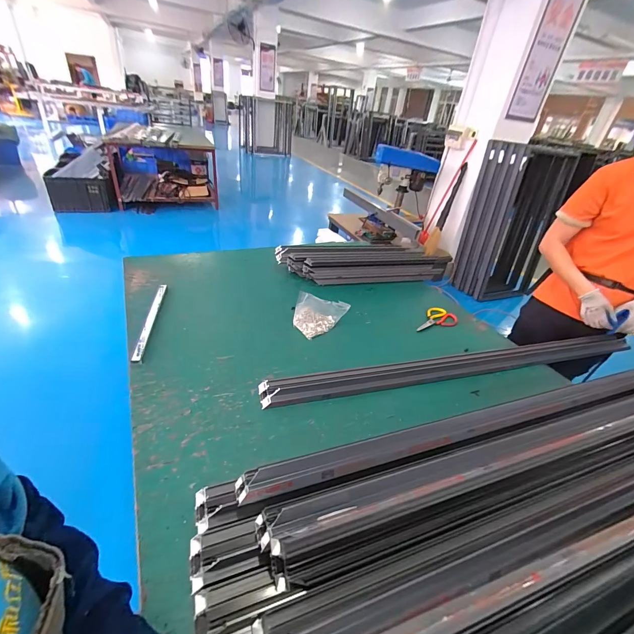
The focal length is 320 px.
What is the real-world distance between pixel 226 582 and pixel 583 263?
1.502 metres

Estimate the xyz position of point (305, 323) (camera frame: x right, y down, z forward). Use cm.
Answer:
(-4.1, 2.3, 107.2)

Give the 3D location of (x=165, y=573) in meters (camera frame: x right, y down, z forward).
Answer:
(-0.240, 0.404, 0.510)

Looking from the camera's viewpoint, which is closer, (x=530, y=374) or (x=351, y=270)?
(x=530, y=374)

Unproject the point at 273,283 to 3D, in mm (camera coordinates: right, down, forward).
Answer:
(-186, -143, 1363)

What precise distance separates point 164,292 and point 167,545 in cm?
82.3

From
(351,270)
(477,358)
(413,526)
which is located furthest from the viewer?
(351,270)

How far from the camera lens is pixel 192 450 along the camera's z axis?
2.229 ft

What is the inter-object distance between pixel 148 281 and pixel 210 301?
23.8 centimetres

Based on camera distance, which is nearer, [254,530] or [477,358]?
[254,530]

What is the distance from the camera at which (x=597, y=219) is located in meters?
1.151

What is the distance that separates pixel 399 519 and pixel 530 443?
0.359m

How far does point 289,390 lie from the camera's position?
80.4 centimetres

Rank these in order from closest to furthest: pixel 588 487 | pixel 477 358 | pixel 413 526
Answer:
1. pixel 413 526
2. pixel 588 487
3. pixel 477 358

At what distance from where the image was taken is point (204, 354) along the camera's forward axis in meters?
0.922

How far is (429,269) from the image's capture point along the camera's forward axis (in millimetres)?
1460

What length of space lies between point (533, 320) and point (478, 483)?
3.658 feet

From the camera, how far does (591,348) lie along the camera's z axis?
1104 millimetres

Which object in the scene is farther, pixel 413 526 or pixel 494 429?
pixel 494 429

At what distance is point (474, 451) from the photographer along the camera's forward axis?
2.166ft

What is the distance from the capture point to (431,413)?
2.725 feet

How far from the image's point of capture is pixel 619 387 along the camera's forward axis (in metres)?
0.913

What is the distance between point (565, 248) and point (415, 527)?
1.247 meters
